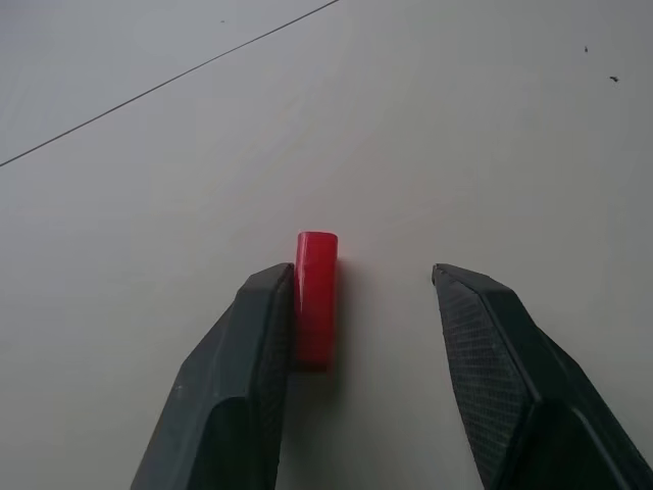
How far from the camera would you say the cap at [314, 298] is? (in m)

The cap at [314, 298] sits about 0.094m away.

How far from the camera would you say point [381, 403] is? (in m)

Point [381, 403] sits about 0.088m away.

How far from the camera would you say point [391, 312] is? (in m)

Point [391, 312] sits about 0.100m away.

